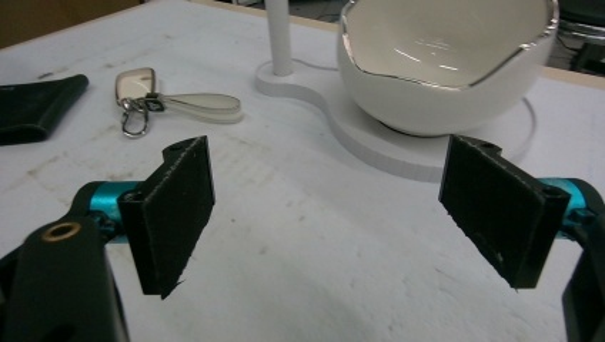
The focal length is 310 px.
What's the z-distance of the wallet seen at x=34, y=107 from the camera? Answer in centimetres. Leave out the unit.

28.9

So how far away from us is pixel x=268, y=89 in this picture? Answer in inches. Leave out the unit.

12.1

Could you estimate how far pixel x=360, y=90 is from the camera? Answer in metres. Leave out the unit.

0.206

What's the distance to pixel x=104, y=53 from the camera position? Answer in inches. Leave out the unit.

16.2

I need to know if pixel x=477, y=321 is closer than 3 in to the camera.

nope

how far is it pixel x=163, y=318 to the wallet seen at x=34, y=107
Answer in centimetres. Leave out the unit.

26.0

